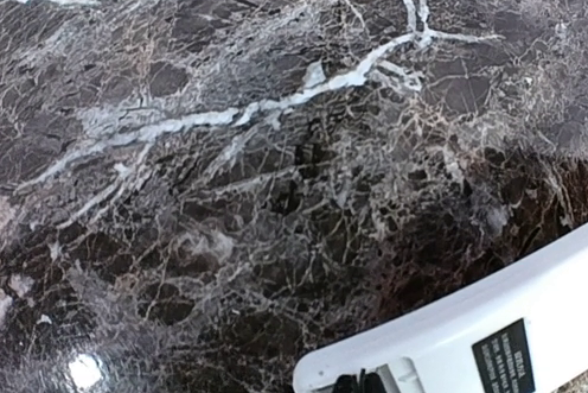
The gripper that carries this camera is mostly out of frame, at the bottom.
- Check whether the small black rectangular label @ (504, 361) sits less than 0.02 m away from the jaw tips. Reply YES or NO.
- NO
